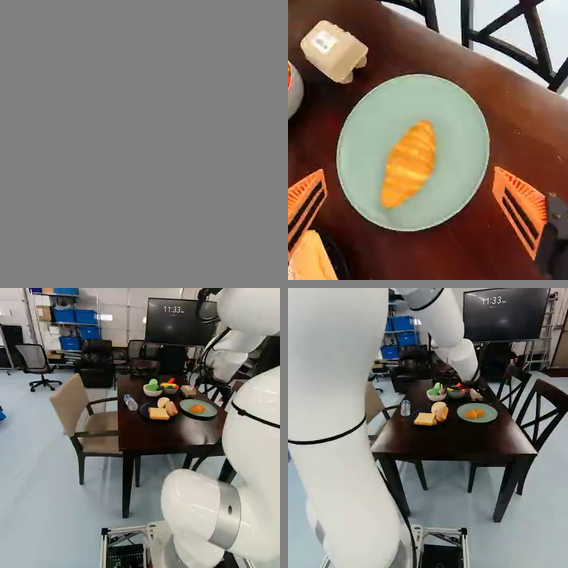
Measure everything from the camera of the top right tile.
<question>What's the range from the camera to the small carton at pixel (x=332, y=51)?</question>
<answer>40.6cm.</answer>
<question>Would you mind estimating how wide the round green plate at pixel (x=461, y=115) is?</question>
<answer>25.7cm.</answer>
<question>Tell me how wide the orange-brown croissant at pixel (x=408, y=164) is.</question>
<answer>6.8cm.</answer>
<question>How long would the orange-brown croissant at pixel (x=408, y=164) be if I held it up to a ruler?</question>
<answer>12.6cm.</answer>
